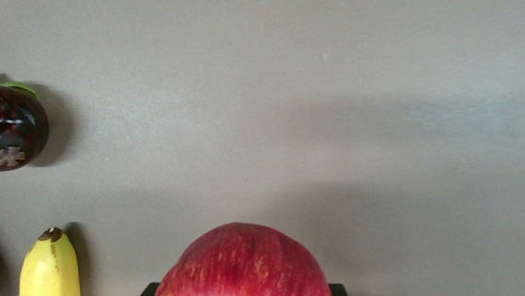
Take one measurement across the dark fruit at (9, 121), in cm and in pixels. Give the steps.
True span ≈ 5.9 cm
Edge pixels: (9, 83), (9, 170)
Span in the image = 170 - 83 = 87 px
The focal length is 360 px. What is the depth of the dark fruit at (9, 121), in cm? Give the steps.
Depth = focal length · true span / span in the image = 360 · 5.9 / 87 = 24.4 cm
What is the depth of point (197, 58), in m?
0.26
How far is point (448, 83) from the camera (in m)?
0.26
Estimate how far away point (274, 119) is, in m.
0.27
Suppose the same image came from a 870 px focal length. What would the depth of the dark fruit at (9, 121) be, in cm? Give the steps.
Depth = focal length · true span / span in the image = 870 · 5.9 / 87 = 59.0 cm
